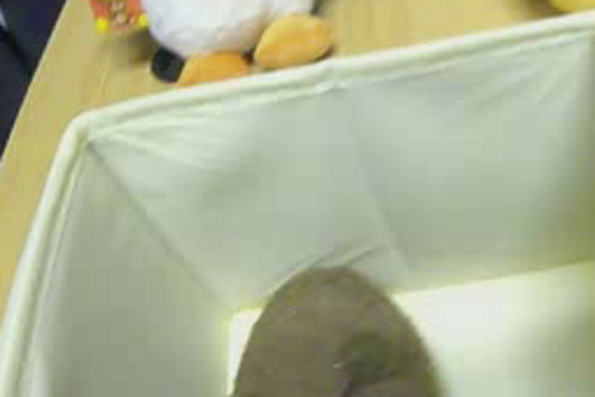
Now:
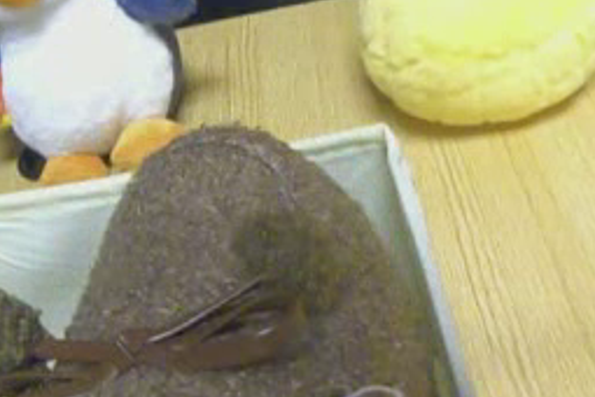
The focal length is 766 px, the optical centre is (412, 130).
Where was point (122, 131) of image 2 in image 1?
[265, 30]
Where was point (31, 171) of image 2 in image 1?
[168, 73]
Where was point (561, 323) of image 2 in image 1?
out of view
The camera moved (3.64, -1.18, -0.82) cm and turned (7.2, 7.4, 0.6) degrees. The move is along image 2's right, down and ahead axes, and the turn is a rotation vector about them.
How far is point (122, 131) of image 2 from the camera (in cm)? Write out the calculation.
Match in image 1: (265, 30)
Lens distortion: too large to triangulate
Estimated depth ≈ 48.2 cm
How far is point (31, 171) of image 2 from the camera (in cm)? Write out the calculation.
Match in image 1: (168, 73)
Lens distortion: too large to triangulate
Estimated depth ≈ 50.6 cm
